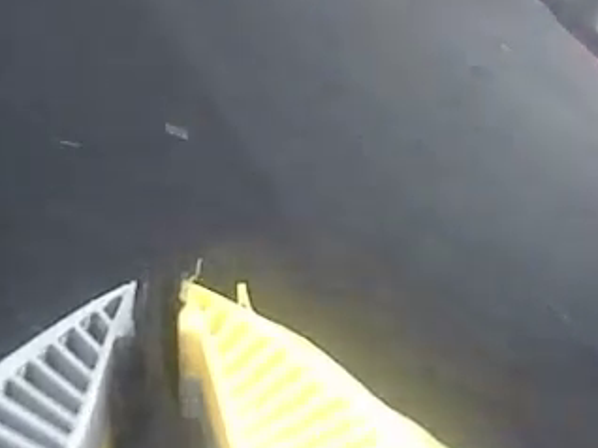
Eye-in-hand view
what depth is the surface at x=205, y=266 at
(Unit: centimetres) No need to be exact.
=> 28 cm
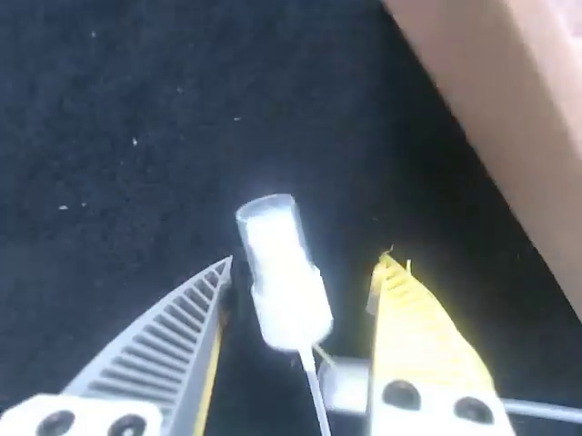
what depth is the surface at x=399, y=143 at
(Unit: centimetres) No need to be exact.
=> 14 cm
